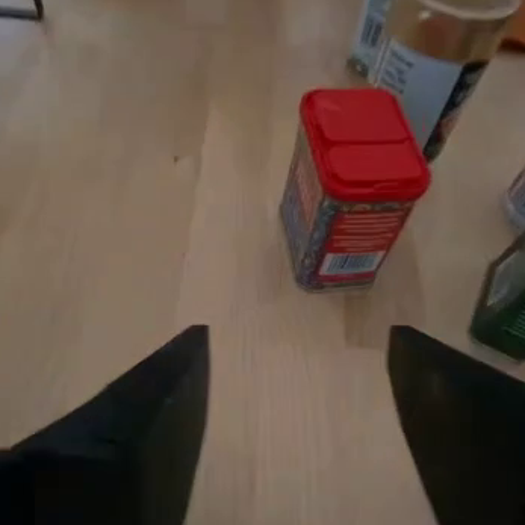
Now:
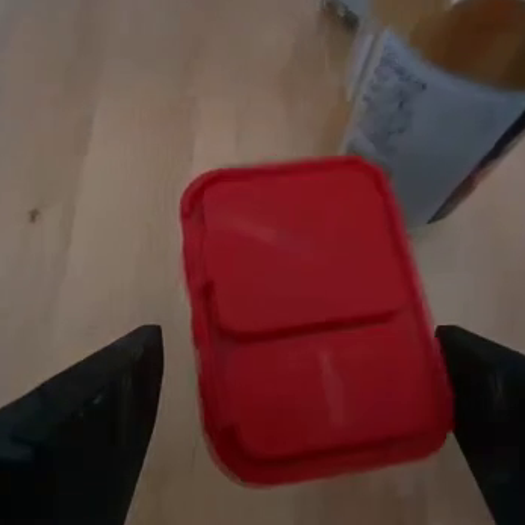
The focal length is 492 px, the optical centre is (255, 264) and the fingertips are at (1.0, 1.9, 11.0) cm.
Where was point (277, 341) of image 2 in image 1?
[350, 146]
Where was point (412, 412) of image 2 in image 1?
[411, 172]
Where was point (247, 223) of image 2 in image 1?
[335, 103]
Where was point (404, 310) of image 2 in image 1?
[406, 140]
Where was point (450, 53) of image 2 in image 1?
[424, 45]
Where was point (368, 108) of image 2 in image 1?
[382, 85]
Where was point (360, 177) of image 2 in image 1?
[384, 95]
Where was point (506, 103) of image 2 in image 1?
[454, 69]
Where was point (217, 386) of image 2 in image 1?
[324, 158]
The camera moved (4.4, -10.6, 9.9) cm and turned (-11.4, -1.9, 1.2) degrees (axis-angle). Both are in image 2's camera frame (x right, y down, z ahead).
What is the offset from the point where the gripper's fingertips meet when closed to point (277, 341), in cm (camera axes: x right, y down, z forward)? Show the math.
Match in image 1: (350, 146)
Lens distortion: small
Corrected for the turn = (350, 146) rotated by (11.4, 1.9, -1.2) degrees = (371, 32)
Shift in y = 32 - 341 = -309 px
Pixels from centre = 32 - 264 = -232 px
Depth = (focal length * move down - pixels from centre * move ahead) / shift = (492 * (-10.6) - (-232) * 9.9) / (-309) = (-5215.2 - (-2296.8)) / (-309) = -2918.4 / (-309) = 9.4 cm
Right of the camera = (x - centre x) * depth / focal length = (277 - 255) * 9.4 / 492 = 0.4 cm
Down from the camera = (y - centre y) * depth / focal length = (341 - 264) * 9.4 / 492 = 1.5 cm
Offset = (right, down, depth) - fingertips = (0.4, 1.5, 9.4) - (1.0, 1.9, 11.0) = (-0.6, -0.4, -1.6) cm
Would the fingertips close on that exact spot? yes
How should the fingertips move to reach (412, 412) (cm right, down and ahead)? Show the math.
Match in image 1: (411, 172)
Lens distortion: small
Corrected for the turn = (411, 172) rotated by (11.4, 1.9, -1.2) degrees = (436, 60)
Shift in y = 60 - 412 = -352 px
Pixels from centre = 60 - 264 = -204 px
Depth = (focal length * move down - pixels from centre * move ahead) / shift = (492 * (-10.6) - (-204) * 9.9) / (-352) = (-5215.2 - (-2019.6)) / (-352) = -3195.6 / (-352) = 9.1 cm
Right of the camera = (x - centre x) * depth / focal length = (412 - 255) * 9.1 / 492 = 2.9 cm
Down from the camera = (y - centre y) * depth / focal length = (412 - 264) * 9.1 / 492 = 2.7 cm
Offset = (right, down, depth) - fingertips = (2.9, 2.7, 9.1) - (1.0, 1.9, 11.0) = (1.9, 0.8, -1.9) cm
Would the fingertips close on that exact spot? yes
